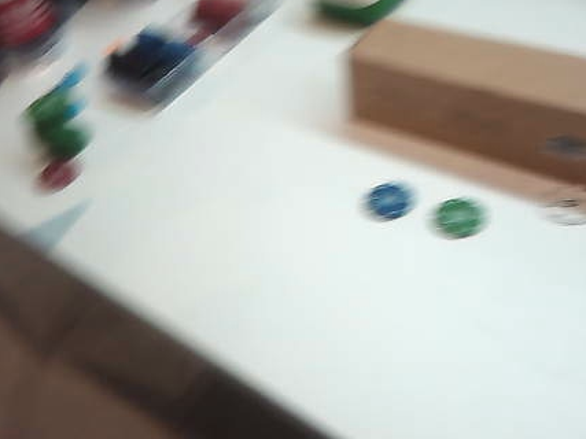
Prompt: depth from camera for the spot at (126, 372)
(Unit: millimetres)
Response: approx. 1285 millimetres

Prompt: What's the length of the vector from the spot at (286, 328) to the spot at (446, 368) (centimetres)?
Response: approx. 11.1 centimetres

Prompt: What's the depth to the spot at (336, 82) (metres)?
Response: approx. 0.605 metres

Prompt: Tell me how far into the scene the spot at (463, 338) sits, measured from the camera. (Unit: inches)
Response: approx. 15.7 inches

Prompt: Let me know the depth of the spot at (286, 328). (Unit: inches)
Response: approx. 16.9 inches

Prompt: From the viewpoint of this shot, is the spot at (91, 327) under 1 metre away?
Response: no

